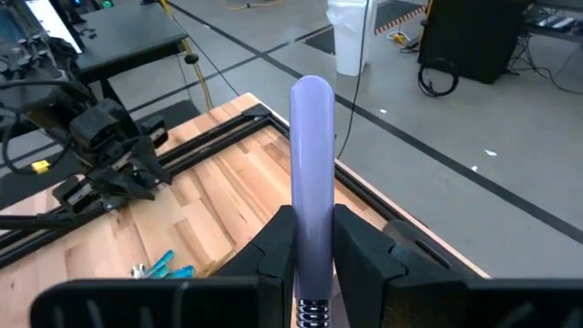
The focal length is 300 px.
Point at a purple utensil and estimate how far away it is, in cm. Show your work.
Pixel: (311, 182)
Endpoints: (291, 201), (333, 201)
Apparent size = 333 - 291 = 42 px
Actual size ≈ 1.4 cm
Depth = focal length × actual size / apparent size = 300 × 1.4 / 42 = 10.0 cm
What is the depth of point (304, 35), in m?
3.163
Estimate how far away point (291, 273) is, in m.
0.088
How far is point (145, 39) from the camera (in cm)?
93.6
